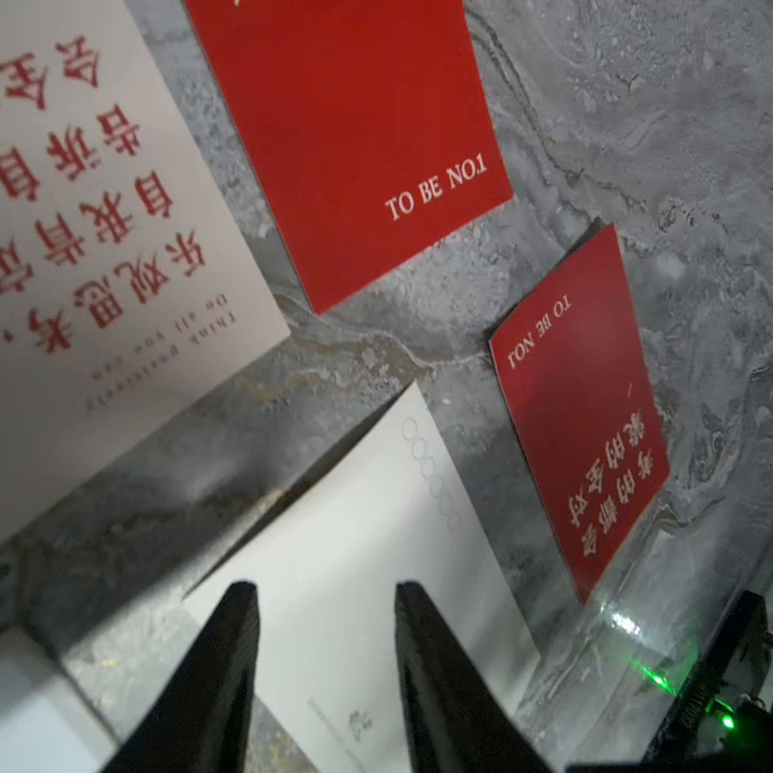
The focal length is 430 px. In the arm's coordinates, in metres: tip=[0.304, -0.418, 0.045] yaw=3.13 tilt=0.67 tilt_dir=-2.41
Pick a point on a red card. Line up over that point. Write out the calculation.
Red card: at (350, 84)
Spot straight below the gripper: (273, 551)
Gap right in the picture: about 0.024 m
Gap up in the picture: about 0.126 m
Picture right, in the arm's axes = (cos(yaw), sin(yaw)) = (cos(3.13), sin(3.13)) = (-1.000, 0.012)
Picture up, in the arm's axes = (-sin(yaw), cos(yaw)) = (-0.012, -1.000)
Move = gap right * picture right + gap up * picture up = 0.024 * (-1.000, 0.012) + 0.126 * (-0.012, -1.000) = (-0.026, -0.126) m
Goal = tip + move = (0.304, -0.418) + (-0.026, -0.126) = (0.278, -0.544) m
Distance to move = sqrt((-0.026)^2 + (-0.126)^2) = 0.129 m
Lined up already (within 0.02 m)? 0.129 >= 0.02, so no
